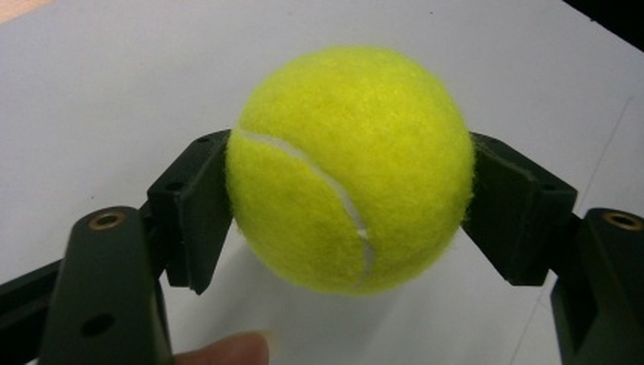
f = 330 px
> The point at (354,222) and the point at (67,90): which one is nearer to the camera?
point at (354,222)
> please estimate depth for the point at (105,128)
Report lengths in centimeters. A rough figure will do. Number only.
16
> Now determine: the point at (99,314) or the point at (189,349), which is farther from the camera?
point at (189,349)
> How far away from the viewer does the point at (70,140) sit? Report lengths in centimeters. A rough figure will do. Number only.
15
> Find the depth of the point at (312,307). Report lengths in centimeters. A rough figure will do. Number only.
14
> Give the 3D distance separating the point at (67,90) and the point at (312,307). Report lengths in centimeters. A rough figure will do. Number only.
16
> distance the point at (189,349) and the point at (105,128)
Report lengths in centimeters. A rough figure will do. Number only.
11
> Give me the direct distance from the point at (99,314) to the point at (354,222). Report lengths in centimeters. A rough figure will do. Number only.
5
